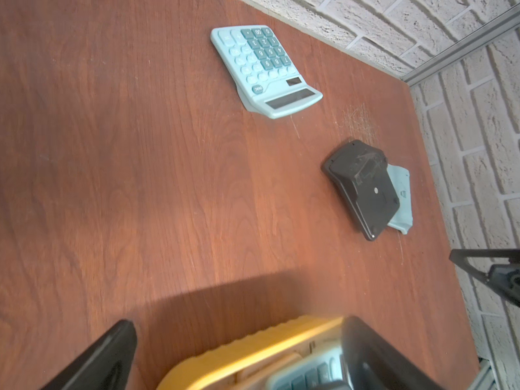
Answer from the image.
Seen from the wrist camera, the calculator at pixel (274, 91) sits off the gripper axis vertically, at 0.08 metres up.
The lateral shift required before the jaws line up with the calculator at pixel (274, 91) is 0.05 metres to the right.
The calculator at pixel (274, 91) lies ahead of the gripper tips, along the gripper axis, by 0.28 metres.
